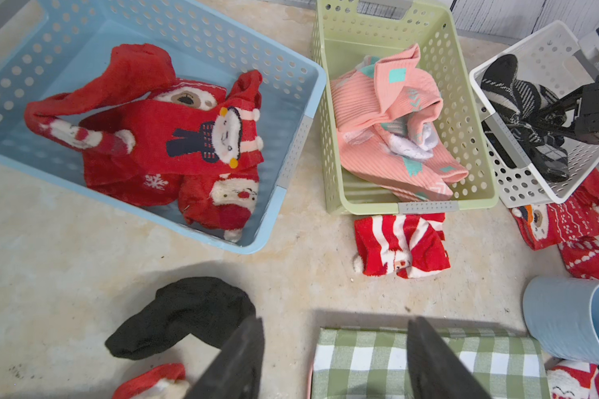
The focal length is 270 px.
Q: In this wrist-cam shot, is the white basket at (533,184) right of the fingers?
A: Yes.
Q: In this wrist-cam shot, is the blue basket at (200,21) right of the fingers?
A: No.
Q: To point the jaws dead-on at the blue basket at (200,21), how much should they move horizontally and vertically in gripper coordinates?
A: Move the gripper 0.145 metres left and 0.093 metres up.
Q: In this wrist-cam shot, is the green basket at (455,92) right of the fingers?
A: Yes.
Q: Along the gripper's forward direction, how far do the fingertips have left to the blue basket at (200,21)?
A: Approx. 0.281 metres.
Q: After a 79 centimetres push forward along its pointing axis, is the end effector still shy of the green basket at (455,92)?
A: No.
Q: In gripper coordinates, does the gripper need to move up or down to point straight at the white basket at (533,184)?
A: The gripper should go down.
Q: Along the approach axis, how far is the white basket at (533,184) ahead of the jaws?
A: Looks like 0.262 metres.
